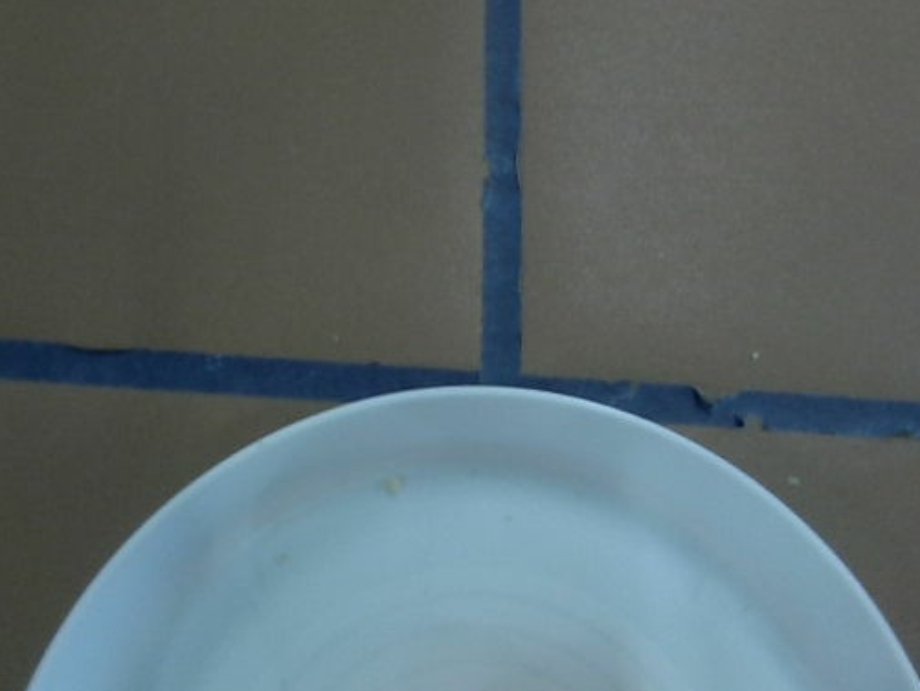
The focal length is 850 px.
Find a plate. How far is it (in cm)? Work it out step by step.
Position in the image: (191, 592)
Edge pixels: (63, 626), (887, 626)
Span in the image = 887 - 63 = 824 px
Actual span ≈ 16.7 cm
Distance from the camera = focal length * actual span / span in the image = 850 * 16.7 / 824 = 17.2 cm
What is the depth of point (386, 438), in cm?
18.5
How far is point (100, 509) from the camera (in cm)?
19.2
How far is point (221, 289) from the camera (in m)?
0.207
